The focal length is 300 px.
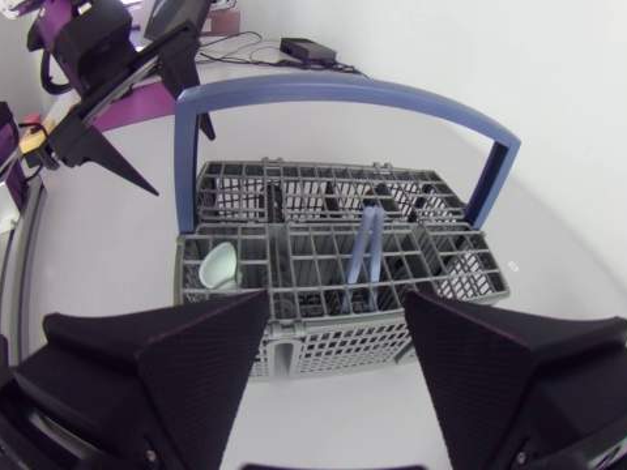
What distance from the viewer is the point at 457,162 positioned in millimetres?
558

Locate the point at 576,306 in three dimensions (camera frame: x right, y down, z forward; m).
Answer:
(0.409, 0.121, 0.321)

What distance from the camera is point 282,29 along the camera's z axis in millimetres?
1258

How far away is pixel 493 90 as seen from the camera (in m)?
0.540

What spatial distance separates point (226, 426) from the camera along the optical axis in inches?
3.11

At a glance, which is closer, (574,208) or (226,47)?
(574,208)

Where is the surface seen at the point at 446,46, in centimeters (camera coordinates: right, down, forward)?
(33.4, -48.9, 60.0)

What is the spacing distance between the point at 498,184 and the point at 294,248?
0.498ft

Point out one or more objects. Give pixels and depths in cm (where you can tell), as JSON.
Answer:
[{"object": "basket", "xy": [325, 261], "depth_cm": 17.9}, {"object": "spoon", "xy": [224, 265], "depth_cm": 15.0}, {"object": "blue-grey utensil handle", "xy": [374, 244]}]

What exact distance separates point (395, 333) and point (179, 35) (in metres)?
0.278

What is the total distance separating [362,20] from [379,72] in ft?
0.706

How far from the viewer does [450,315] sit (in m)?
0.076

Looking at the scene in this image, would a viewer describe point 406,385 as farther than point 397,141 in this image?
No

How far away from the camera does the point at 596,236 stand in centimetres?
41.4

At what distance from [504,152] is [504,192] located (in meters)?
0.434

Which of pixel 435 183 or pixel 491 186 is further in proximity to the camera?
pixel 435 183

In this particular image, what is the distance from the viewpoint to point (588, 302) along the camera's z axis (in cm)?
32.7

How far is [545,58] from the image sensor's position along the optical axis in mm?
393
